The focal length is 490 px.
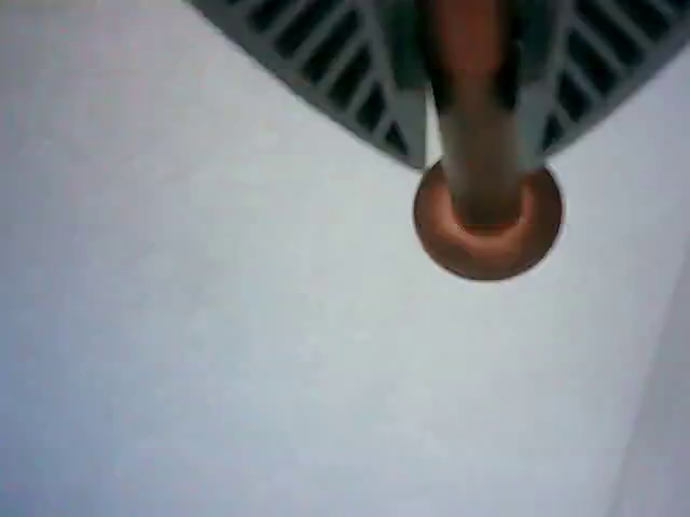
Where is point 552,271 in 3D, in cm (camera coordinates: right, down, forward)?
(10.8, 0.7, 25.4)

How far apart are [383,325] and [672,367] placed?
14.5cm

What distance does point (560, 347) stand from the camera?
9.86 inches

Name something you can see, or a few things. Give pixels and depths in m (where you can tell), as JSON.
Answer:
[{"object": "bolt", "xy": [487, 226]}, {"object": "white sheet", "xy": [217, 355], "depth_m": 0.272}]

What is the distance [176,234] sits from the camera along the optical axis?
28.1 cm

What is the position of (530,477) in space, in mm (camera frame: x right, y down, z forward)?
(94, 111, 246)

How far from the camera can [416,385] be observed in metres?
0.257

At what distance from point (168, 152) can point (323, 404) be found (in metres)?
0.170

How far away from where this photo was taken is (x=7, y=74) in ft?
0.998

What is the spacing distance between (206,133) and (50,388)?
0.173m

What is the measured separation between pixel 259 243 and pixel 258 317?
4.1cm

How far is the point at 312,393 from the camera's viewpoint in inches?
10.37

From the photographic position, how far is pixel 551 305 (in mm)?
253

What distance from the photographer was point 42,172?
0.295 metres

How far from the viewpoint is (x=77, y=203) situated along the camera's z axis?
0.954 feet
